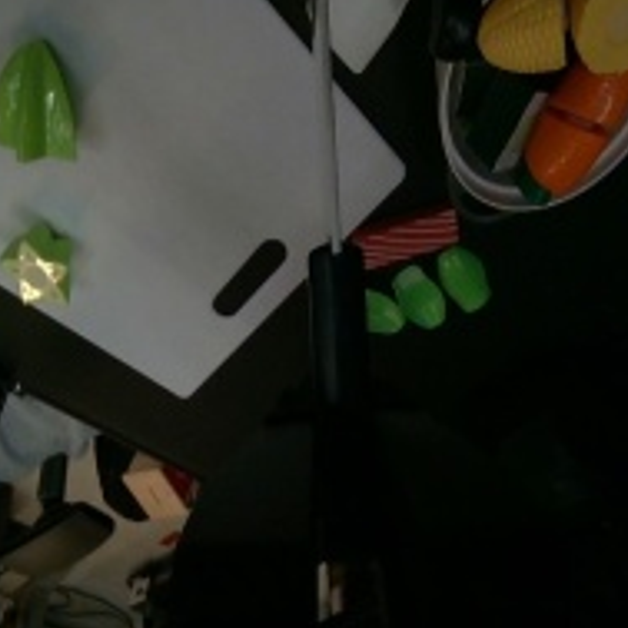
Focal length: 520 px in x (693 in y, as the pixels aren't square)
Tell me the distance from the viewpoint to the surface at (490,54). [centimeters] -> About 25.5 centimeters.
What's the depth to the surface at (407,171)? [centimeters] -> About 36.0 centimeters.
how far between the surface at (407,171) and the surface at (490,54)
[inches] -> About 4.3 inches.
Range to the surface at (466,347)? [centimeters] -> About 47.0 centimeters.
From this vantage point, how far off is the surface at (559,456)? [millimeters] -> About 462 millimeters.
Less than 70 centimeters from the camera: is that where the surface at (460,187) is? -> Yep.
